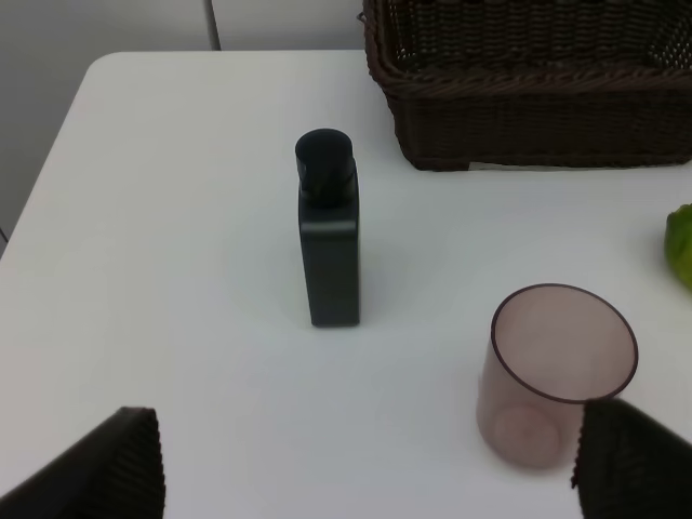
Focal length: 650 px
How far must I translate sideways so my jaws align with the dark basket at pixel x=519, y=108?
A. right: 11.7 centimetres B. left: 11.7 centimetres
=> A
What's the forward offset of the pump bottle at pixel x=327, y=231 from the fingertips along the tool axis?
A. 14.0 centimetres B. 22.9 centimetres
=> B
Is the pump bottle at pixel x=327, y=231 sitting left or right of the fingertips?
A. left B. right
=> A
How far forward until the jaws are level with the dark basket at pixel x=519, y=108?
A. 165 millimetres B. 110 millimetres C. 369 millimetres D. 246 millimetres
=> C
